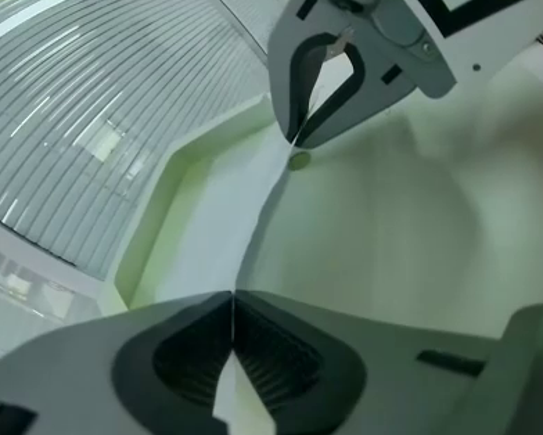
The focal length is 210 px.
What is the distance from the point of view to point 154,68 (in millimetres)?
357

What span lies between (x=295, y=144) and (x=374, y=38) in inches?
4.14

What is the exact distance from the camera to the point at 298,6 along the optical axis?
8.7cm

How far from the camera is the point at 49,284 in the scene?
198 mm

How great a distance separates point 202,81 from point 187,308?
0.588 m

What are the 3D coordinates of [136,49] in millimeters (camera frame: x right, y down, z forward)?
(-296, -379, 315)

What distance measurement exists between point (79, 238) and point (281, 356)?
353mm

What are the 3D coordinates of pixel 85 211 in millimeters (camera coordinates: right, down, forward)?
(-301, -1, 260)

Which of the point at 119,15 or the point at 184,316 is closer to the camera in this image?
the point at 184,316

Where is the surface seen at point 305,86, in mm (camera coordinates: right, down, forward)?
(30, -101, 145)

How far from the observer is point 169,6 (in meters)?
0.372

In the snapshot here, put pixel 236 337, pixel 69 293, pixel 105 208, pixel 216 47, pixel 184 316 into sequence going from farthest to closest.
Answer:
pixel 216 47 → pixel 105 208 → pixel 69 293 → pixel 236 337 → pixel 184 316

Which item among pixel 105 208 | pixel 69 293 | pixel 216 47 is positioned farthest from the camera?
pixel 216 47

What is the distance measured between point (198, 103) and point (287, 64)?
1.433ft

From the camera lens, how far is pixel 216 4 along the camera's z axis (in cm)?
51.7

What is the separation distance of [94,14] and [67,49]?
127 mm

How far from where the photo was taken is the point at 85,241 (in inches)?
10.16

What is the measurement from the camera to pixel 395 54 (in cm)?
8.6

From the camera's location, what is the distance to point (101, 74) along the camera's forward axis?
26.5 cm

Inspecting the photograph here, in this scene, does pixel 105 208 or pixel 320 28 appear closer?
pixel 320 28

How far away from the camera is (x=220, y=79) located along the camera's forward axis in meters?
0.528

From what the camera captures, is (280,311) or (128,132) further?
(128,132)

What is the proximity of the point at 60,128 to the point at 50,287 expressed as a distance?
261mm
